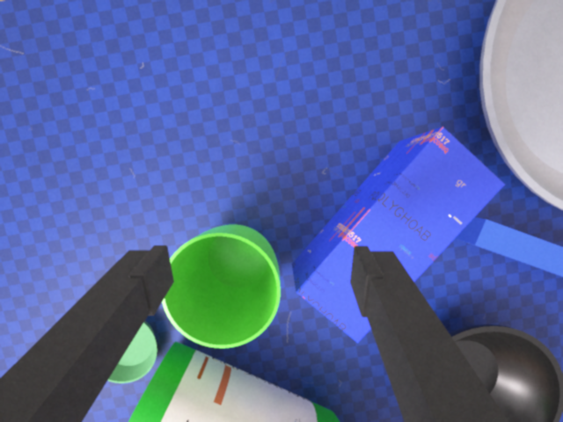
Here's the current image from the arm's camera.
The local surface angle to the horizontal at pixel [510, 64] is 2 degrees.
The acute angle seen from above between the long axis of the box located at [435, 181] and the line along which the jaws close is 49 degrees.
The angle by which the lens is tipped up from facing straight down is 6 degrees.
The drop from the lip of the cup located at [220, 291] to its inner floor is 5.9 cm.
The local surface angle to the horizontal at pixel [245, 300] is 79 degrees.
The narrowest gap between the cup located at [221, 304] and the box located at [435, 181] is 0.9 cm.
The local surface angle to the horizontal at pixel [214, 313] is 85 degrees.
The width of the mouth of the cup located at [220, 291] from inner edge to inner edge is 5.6 cm.
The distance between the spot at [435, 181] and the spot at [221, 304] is 14.3 cm.
